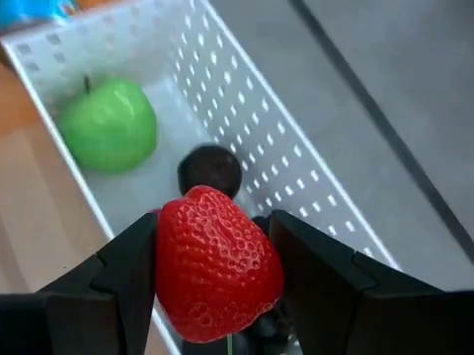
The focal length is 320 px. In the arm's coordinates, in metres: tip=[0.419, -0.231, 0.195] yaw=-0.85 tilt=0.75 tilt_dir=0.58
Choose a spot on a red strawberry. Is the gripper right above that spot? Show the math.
Red strawberry: at (216, 265)
Where the gripper would land: (222, 229)
Error right in the image ≈ -0.005 m
Error up in the image ≈ -0.014 m
Image right, in the arm's axes = (cos(yaw), sin(yaw)) = (cos(-0.85), sin(-0.85)) = (0.660, -0.751)
Image up, in the arm's axes = (-sin(yaw), cos(yaw)) = (0.751, 0.660)
Move = error right * image right + error up * image up = -0.005 * (0.660, -0.751) + (-0.014) * (0.751, 0.660) = (-0.014, -0.005) m
New position = tip + move = (0.419, -0.231) + (-0.014, -0.005) = (0.405, -0.236) m
Length of the move = sqrt((-0.014)^2 + (-0.005)^2) = 0.015 m
Lined up (within 0.02 m)? 0.015 < 0.02, so yes
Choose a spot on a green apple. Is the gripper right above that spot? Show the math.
Green apple: at (107, 125)
Where the gripper would land: (222, 229)
Error right in the image ≈ -0.060 m
Error up in the image ≈ 0.099 m
Image right, in the arm's axes = (cos(yaw), sin(yaw)) = (cos(-0.85), sin(-0.85)) = (0.660, -0.751)
Image up, in the arm's axes = (-sin(yaw), cos(yaw)) = (0.751, 0.660)
Move = error right * image right + error up * image up = -0.060 * (0.660, -0.751) + 0.099 * (0.751, 0.660) = (0.035, 0.110) m
New position = tip + move = (0.419, -0.231) + (0.035, 0.110) = (0.454, -0.121) m
Length of the move = sqrt(0.035^2 + 0.110^2) = 0.115 m
Lined up (within 0.02 m)? 0.115 >= 0.02, so no
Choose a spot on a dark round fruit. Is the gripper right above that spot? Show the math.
Dark round fruit: at (210, 170)
Where the gripper would land: (222, 229)
Error right in the image ≈ 0.023 m (as if seen from straight overhead; perspective puts the point's pixel left of the landing spot)
Error up in the image ≈ 0.079 m
Image right, in the arm's axes = (cos(yaw), sin(yaw)) = (cos(-0.85), sin(-0.85)) = (0.660, -0.751)
Image up, in the arm's axes = (-sin(yaw), cos(yaw)) = (0.751, 0.660)
Move = error right * image right + error up * image up = 0.023 * (0.660, -0.751) + 0.079 * (0.751, 0.660) = (0.075, 0.035) m
New position = tip + move = (0.419, -0.231) + (0.075, 0.035) = (0.494, -0.196) m
Length of the move = sqrt(0.075^2 + 0.035^2) = 0.083 m
Lined up (within 0.02 m)? 0.083 >= 0.02, so no
